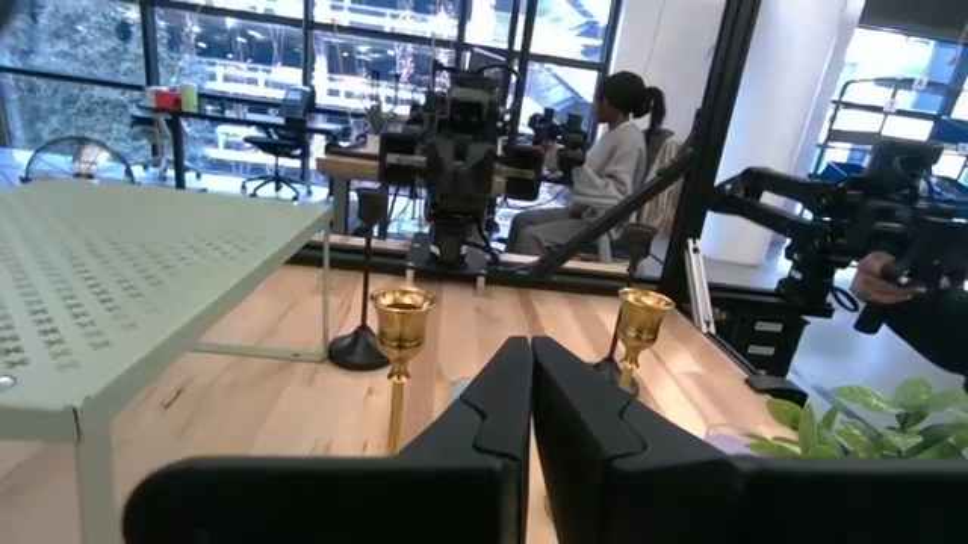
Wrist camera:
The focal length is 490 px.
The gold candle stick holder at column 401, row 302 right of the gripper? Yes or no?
No
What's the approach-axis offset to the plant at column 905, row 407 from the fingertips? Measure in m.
Close to 0.100 m.
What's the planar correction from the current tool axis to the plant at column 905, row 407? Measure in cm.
It's 18.8 cm right and 8.1 cm down in the gripper's frame.
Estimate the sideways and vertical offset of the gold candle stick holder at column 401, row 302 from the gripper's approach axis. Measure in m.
Move 0.054 m left and 0.041 m down.
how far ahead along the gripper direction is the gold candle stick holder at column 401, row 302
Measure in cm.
Around 13.0 cm to go.
